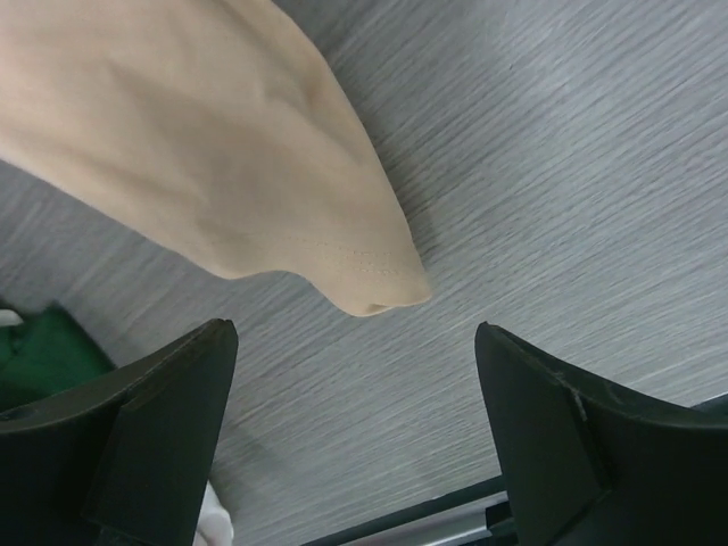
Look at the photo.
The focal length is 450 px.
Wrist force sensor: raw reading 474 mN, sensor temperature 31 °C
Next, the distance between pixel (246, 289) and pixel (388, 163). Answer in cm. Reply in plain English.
They're about 9.1 cm apart.

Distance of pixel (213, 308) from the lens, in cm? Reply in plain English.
The camera is 22.1 cm from pixel (213, 308).

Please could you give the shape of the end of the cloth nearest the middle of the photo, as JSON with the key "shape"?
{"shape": "tapered"}

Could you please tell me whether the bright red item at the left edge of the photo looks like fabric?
The item at the left edge that looks like fabric is actually dark green, not bright red.

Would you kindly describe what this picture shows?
A piece of cloth lies on a wood-grain surface, with two dark gripper fingers reaching in from the bottom and other items partly visible at the edges.

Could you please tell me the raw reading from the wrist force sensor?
474 mN

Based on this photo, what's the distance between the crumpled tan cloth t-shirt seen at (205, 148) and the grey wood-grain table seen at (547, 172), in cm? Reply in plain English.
About 12.0 cm apart.

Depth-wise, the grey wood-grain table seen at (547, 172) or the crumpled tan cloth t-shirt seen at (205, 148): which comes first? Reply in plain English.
Going with the crumpled tan cloth t-shirt.

